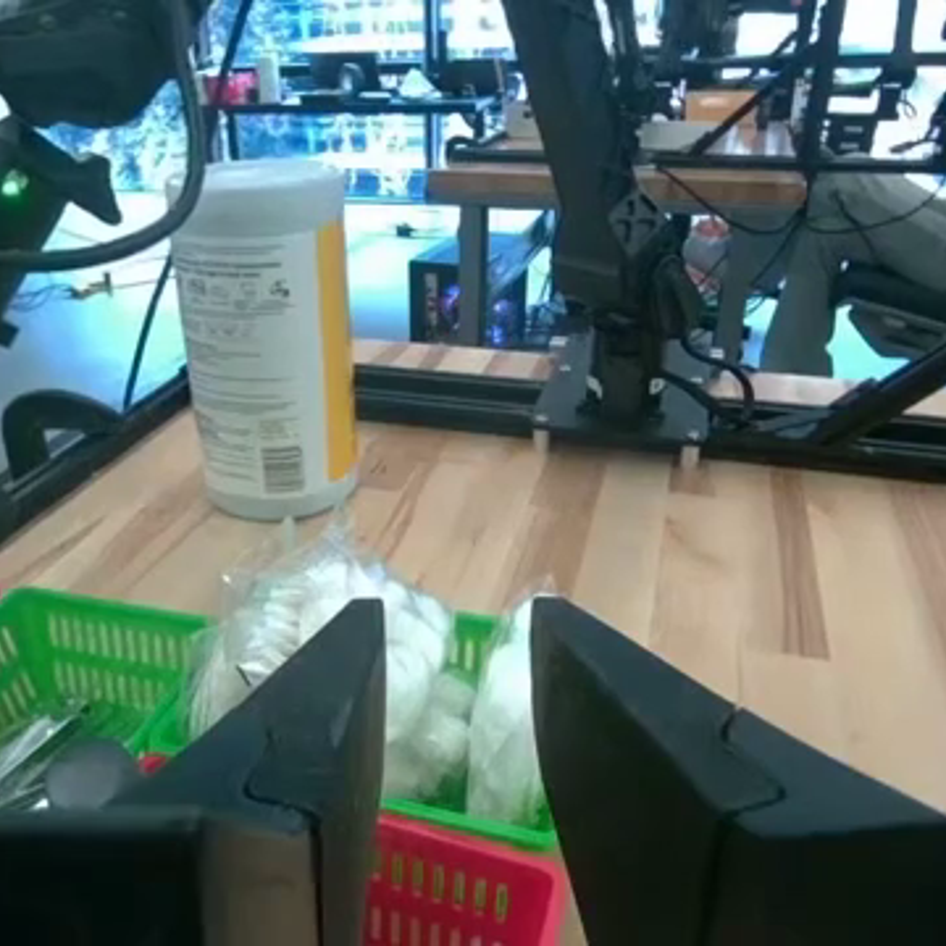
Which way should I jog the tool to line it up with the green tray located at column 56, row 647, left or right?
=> Left
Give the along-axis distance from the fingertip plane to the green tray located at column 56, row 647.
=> 10.0 in
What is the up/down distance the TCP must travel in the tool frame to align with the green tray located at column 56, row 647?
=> Down: 6.2 in
